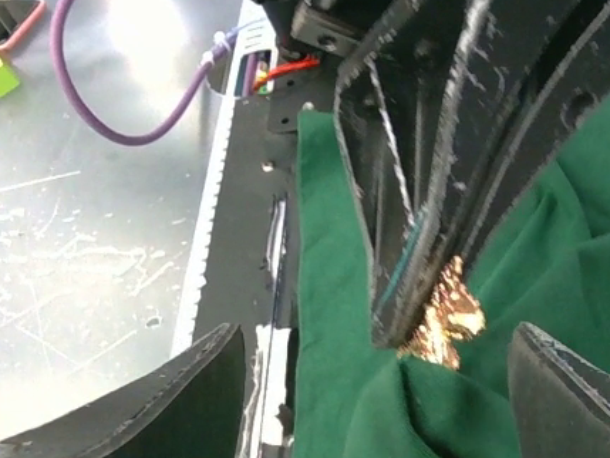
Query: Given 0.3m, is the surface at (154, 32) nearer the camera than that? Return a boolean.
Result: false
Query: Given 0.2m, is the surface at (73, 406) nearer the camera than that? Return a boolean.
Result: false
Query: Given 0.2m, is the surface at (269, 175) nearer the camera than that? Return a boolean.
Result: false
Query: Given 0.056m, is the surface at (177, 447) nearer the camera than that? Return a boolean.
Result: false
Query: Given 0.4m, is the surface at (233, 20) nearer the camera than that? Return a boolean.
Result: false
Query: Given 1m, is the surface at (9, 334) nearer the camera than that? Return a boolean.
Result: true
